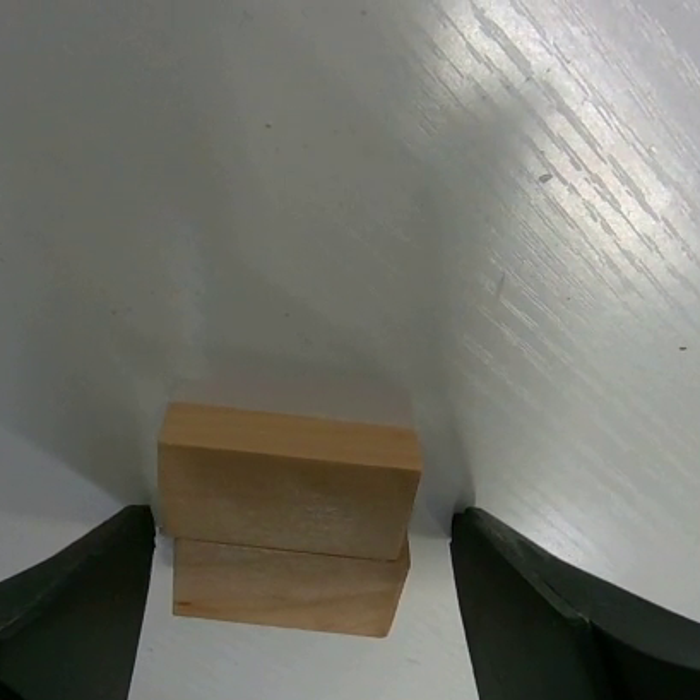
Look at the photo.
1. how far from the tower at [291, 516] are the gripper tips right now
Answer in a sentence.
Right now, the tower at [291, 516] is 1.6 centimetres from the gripper tips.
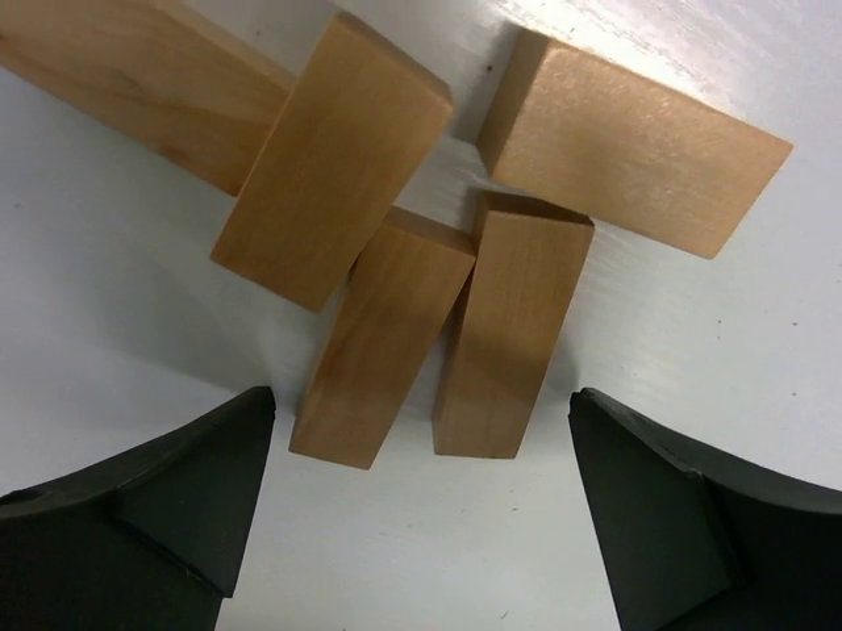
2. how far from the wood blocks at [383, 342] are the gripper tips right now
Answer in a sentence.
Right now, the wood blocks at [383, 342] is 2.7 centimetres from the gripper tips.
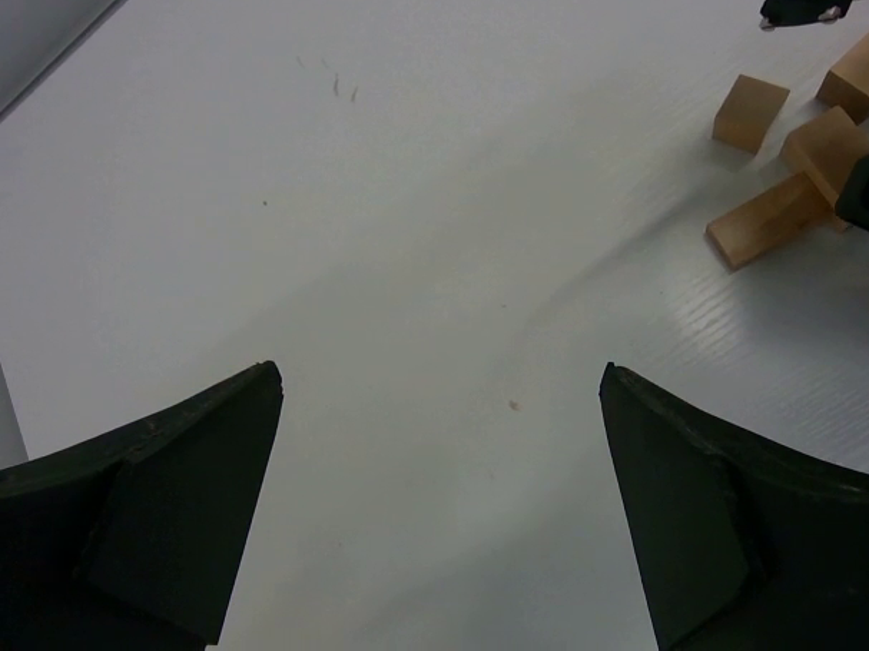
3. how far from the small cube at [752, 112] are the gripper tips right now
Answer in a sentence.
Right now, the small cube at [752, 112] is 21.6 centimetres from the gripper tips.
